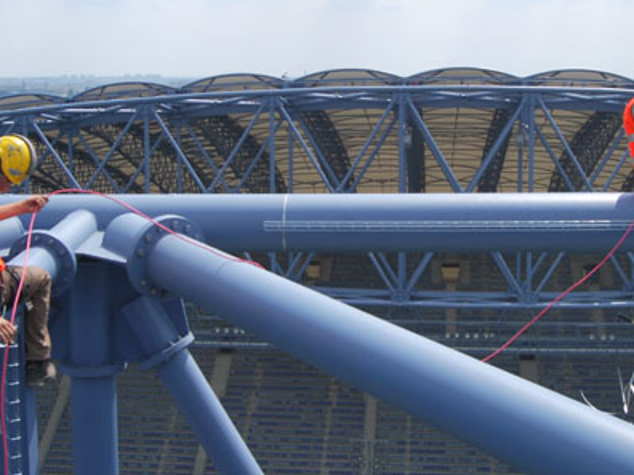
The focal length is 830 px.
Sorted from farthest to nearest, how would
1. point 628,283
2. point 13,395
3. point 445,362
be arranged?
point 628,283, point 13,395, point 445,362

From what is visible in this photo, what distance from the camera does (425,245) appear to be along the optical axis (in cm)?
455

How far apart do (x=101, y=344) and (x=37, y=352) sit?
0.37m

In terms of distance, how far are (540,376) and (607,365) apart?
255 centimetres

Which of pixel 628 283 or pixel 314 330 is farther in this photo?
pixel 628 283

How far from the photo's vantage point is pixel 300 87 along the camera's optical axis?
23379mm

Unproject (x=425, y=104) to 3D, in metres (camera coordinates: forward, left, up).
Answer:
(22.81, -3.02, 3.71)

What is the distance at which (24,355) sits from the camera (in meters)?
4.20

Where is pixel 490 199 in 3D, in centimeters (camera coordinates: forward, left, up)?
(449, -95, 21)

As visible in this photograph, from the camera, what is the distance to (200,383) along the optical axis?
4716 millimetres

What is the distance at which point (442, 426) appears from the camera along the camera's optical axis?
8.08 ft

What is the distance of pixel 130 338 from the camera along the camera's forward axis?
4490 mm

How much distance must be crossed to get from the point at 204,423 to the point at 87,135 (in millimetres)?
25515

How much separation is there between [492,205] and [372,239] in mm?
689

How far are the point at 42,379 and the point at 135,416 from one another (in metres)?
26.0

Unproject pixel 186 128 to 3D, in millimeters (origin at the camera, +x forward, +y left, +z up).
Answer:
(26763, 4185, 3520)

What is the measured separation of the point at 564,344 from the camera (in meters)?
29.6

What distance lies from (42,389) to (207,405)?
1051 inches

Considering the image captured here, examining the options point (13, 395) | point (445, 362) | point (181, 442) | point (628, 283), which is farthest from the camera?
point (181, 442)

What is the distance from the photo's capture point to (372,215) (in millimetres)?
4596

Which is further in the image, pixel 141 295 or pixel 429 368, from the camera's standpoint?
pixel 141 295

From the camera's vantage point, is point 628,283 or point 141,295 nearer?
point 141,295

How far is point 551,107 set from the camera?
22.5 meters
